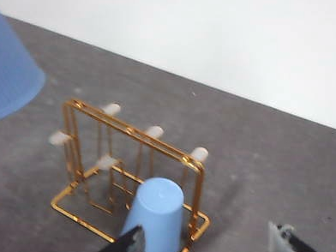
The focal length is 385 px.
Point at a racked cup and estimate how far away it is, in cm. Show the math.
Location: (155, 223)
Opposite edges: (128, 213), (180, 233)
Size in pixels = sqrt((180 - 128)**2 + (233 - 213)**2) = 56 px
True size ~ 7.1 cm
Depth = focal length * true size / size in pixels = 385 * 7.1 / 56 = 48.8 cm
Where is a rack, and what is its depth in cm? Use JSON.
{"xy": [132, 134], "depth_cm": 51.7}
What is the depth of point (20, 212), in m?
0.589
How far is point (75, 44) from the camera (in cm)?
98.5
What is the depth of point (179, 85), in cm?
92.5
